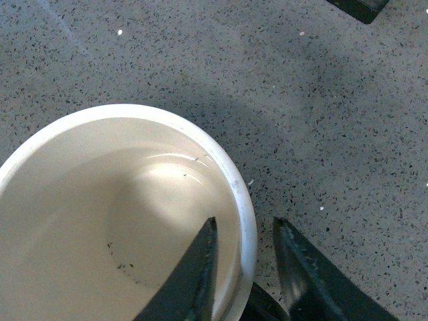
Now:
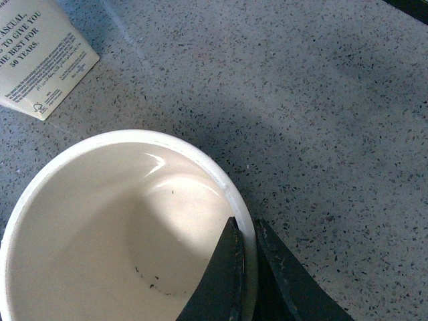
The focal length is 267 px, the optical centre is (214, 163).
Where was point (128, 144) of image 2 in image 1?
moved
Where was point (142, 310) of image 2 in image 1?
out of view
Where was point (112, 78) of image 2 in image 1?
out of view
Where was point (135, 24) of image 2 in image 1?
out of view
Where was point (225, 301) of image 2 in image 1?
on the gripper
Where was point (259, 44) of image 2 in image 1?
out of view
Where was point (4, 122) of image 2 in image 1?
out of view
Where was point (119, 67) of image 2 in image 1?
out of view
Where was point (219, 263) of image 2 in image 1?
on the gripper
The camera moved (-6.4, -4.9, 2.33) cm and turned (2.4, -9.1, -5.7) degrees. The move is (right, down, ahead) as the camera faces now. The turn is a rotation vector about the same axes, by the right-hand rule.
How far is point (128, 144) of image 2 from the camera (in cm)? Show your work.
In image 1: it moved, so can't triangulate
Estimated depth ≈ 9.6 cm
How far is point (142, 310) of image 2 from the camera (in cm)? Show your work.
In image 1: out of view, so can't triangulate
Estimated depth ≈ 13.4 cm
